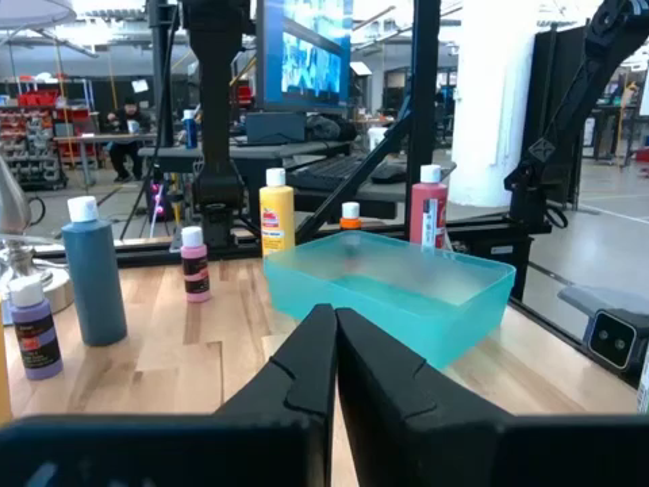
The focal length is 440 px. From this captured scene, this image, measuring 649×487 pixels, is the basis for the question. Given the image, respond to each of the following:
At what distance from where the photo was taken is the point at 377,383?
2.76 inches

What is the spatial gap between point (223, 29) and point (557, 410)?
56.9cm

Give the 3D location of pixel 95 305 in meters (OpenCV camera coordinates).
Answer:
(-0.254, 0.068, 0.464)

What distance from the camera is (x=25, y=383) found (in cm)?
41.6

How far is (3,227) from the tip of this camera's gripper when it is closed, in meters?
0.564

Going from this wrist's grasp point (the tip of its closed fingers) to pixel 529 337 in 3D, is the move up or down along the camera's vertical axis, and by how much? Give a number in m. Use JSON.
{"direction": "down", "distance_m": 0.083}

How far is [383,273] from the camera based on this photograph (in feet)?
2.038

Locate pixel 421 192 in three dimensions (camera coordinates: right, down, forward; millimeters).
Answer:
(137, -73, 641)

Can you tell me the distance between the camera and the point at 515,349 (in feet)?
1.534

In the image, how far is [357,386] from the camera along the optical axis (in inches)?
3.21

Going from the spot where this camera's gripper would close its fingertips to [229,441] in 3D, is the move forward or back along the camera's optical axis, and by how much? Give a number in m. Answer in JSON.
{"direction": "back", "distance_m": 0.075}

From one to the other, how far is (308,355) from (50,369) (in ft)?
1.490

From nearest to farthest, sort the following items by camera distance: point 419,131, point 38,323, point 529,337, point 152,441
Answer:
point 152,441
point 38,323
point 529,337
point 419,131

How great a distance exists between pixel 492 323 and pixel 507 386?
95 millimetres

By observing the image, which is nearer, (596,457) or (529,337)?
(596,457)

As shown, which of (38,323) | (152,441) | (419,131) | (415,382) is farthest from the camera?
(419,131)

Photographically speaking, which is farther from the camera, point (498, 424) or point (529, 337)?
point (529, 337)

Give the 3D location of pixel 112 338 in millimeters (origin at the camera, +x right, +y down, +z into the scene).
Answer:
(-245, 110, 487)

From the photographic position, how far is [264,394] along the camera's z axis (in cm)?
6.3

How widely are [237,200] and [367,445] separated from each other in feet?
2.138

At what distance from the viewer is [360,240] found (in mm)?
646

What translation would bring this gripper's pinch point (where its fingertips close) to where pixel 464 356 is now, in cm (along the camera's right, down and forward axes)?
(13.9, 9.5, 34.5)

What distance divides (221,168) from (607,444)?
0.662 metres

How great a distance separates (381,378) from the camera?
0.071m

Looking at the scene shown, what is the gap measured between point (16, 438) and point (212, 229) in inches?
28.84

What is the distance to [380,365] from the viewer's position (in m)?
0.075
